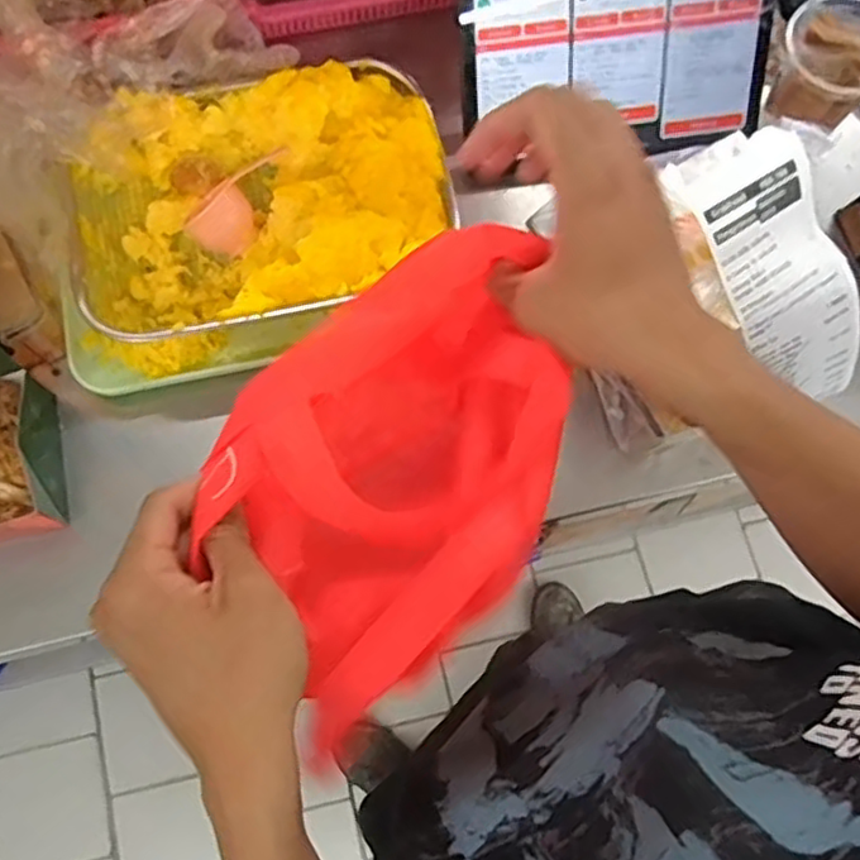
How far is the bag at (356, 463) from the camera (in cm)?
35.3
